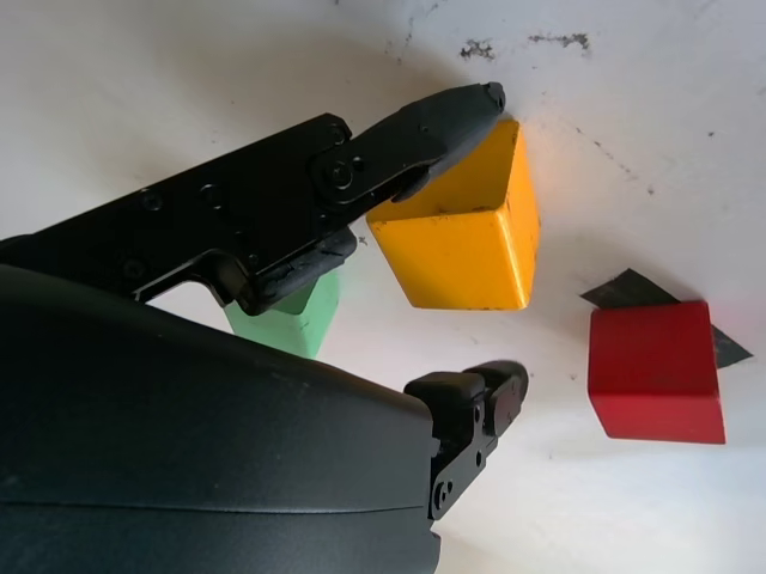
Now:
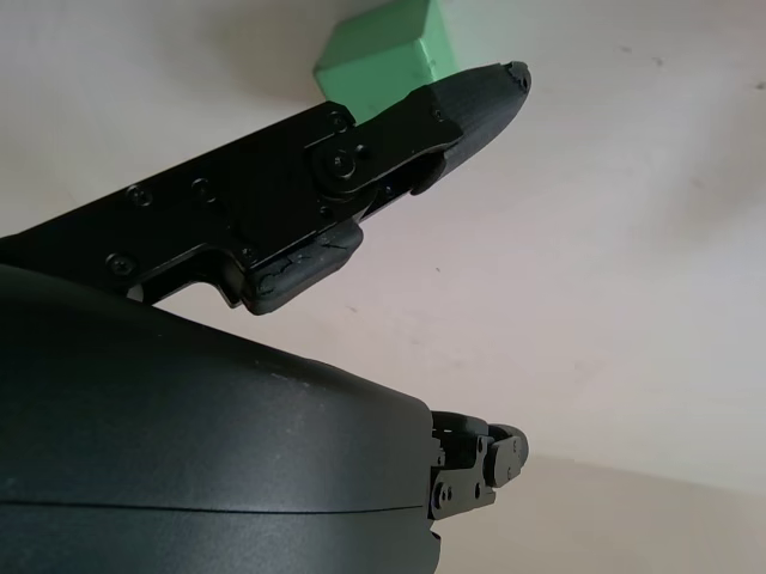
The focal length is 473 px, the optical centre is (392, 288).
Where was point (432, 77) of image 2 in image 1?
[304, 336]
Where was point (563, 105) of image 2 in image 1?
[410, 336]
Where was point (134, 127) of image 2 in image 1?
[42, 194]
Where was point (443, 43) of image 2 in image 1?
[328, 290]
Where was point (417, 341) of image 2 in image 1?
hidden
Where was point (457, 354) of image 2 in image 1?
hidden
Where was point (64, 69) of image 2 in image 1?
out of view
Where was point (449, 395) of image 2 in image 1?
hidden
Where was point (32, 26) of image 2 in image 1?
out of view
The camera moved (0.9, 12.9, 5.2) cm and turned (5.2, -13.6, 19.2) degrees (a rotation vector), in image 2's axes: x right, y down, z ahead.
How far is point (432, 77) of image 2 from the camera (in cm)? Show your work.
Match in image 1: (304, 336)
Lens distortion: small
Without the rotation = (304, 336) rotated by (-5.2, 13.6, -19.2) degrees = (443, 386)
Disparity in y = 386 - 77 = 309 px
Pixels from centre = 386 - 288 = 98 px
Depth = (focal length · move down - pixels from centre · move ahead) / disparity = (473 · 12.9 - 98 · 5.2) / 309 = (6101.7 - 509.6) / 309 = 5592.1 / 309 = 18.1 cm
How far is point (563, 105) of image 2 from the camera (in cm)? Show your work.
Match in image 1: (410, 336)
Lens distortion: small
Without the rotation = (410, 336) rotated by (-5.2, 13.6, -19.2) degrees = (548, 354)
Disparity in y = 354 - 105 = 249 px
Pixels from centre = 354 - 288 = 66 px
Depth = (focal length · move down - pixels from centre · move ahead) / disparity = (473 · 12.9 - 66 · 5.2) / 249 = (6101.7 - 343.2) / 249 = 5758.5 / 249 = 23.1 cm
